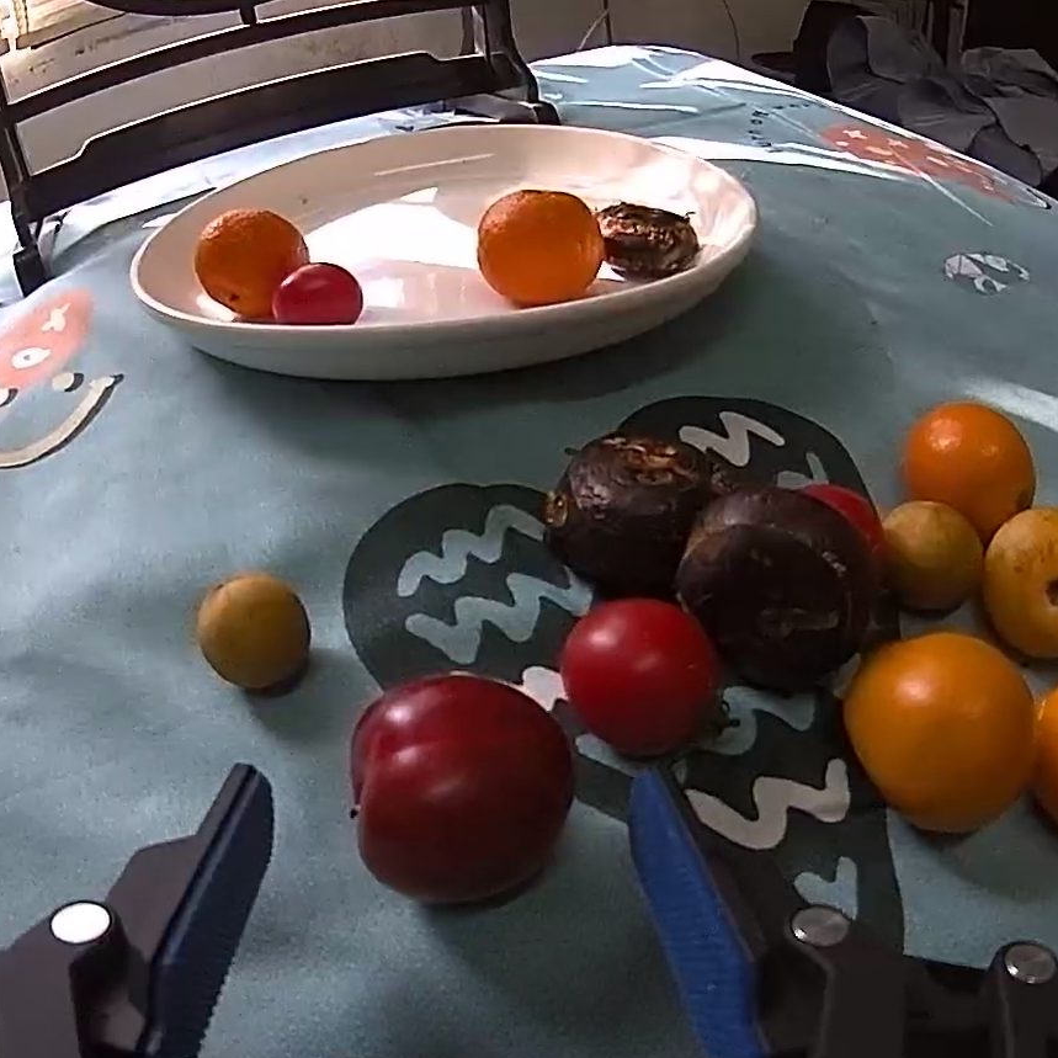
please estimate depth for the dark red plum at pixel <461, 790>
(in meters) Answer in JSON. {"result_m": 0.110}
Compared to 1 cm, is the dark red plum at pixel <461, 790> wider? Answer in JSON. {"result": true}
